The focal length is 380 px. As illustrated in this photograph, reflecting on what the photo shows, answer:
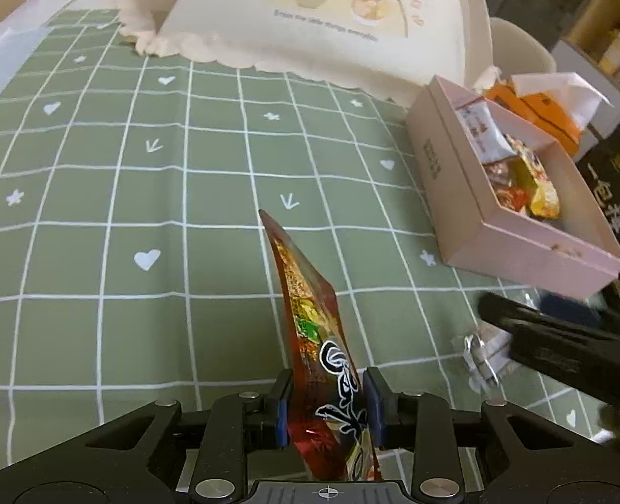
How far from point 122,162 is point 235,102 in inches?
4.89

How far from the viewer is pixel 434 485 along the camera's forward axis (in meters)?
0.057

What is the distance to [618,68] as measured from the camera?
93.0 centimetres

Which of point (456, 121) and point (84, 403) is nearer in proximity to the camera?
point (84, 403)

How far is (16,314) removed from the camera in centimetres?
15.0

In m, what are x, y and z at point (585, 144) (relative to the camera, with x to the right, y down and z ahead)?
(0.940, -0.396, 1.025)

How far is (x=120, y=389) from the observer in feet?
0.493

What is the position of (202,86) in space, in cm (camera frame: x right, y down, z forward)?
(-9.8, -15.1, 31.4)

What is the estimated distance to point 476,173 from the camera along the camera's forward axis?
25.3 cm

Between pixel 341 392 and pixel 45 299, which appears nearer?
pixel 341 392

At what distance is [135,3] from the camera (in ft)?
1.352

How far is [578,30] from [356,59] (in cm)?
131.8

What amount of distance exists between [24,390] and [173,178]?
16.0 centimetres

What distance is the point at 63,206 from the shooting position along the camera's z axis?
0.197m

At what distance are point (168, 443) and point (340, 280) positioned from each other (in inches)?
6.56

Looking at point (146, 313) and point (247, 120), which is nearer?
point (146, 313)

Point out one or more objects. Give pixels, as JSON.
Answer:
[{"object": "upright red snack packet", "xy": [313, 329]}]

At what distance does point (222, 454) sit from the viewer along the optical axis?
2.70 inches
